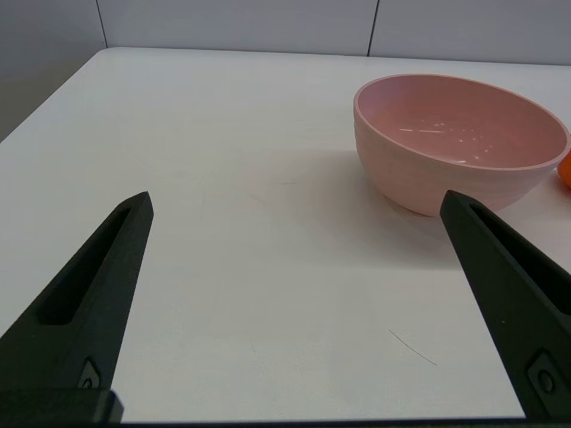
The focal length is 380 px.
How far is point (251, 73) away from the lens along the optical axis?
0.520 m

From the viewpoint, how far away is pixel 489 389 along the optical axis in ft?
0.663

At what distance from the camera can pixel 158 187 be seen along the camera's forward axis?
317mm

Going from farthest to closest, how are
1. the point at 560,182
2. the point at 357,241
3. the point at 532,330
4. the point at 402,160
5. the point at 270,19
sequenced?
1. the point at 270,19
2. the point at 560,182
3. the point at 357,241
4. the point at 402,160
5. the point at 532,330

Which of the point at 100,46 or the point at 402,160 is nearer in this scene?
the point at 402,160

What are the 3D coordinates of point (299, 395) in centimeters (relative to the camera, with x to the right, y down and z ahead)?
(0.7, 9.2, 19.3)

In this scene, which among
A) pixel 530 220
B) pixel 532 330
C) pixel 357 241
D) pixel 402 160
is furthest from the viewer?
pixel 530 220

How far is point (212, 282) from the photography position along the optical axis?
0.805 feet

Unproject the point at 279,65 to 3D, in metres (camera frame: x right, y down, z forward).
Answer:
(-0.010, -0.212, 0.548)

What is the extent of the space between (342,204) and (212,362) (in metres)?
0.164

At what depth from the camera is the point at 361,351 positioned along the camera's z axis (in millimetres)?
214

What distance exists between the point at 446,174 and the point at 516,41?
0.484 meters

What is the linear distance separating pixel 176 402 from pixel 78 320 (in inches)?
5.45

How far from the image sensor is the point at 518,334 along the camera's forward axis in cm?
8.5

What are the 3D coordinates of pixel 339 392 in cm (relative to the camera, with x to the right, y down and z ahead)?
(2.8, 9.2, 19.6)

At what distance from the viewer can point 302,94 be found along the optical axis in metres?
0.477

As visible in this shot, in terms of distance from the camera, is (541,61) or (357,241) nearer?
(357,241)

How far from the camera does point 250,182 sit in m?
0.330

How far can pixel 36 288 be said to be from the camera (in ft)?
0.763

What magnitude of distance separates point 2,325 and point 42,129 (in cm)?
24.2

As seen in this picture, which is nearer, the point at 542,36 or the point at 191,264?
the point at 191,264

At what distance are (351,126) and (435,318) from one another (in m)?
0.243

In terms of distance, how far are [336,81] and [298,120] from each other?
0.127m
